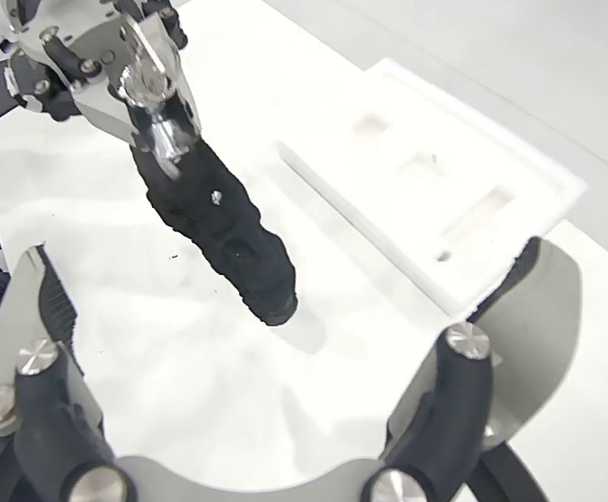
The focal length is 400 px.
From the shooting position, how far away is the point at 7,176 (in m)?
0.601

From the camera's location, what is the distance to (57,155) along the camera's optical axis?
0.608m

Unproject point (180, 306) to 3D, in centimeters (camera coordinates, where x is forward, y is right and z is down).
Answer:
(47.8, -15.4, 6.8)

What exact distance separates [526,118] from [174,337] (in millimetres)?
1319

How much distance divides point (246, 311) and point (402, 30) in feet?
4.969

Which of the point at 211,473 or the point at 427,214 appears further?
the point at 427,214

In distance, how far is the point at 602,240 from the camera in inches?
43.35

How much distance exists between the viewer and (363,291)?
18.29 inches

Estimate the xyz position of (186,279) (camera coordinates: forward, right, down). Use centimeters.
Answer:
(49.3, -15.2, 3.5)

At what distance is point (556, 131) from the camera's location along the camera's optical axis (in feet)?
4.152

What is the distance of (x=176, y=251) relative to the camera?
0.511 meters

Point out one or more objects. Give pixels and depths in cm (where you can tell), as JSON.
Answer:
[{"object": "white foam tray", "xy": [438, 177], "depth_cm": 48.0}, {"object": "lock", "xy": [162, 134]}]

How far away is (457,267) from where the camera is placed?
1.399 feet

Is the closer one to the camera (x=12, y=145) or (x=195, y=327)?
(x=195, y=327)

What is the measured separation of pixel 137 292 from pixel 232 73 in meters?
0.392

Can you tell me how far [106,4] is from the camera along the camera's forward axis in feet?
0.674

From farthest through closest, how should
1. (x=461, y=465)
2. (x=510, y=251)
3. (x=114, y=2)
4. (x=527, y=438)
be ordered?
(x=510, y=251) → (x=527, y=438) → (x=114, y=2) → (x=461, y=465)

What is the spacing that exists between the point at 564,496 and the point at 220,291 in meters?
0.393
